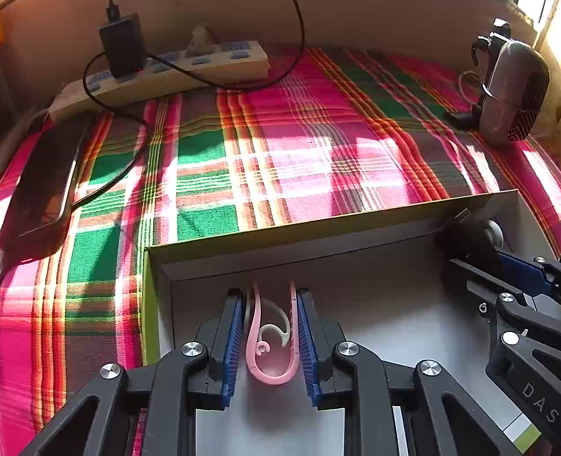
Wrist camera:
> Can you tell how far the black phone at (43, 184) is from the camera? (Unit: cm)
15.2cm
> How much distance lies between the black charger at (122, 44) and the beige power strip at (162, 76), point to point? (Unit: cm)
6.3cm
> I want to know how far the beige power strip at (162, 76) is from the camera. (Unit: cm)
22.5cm
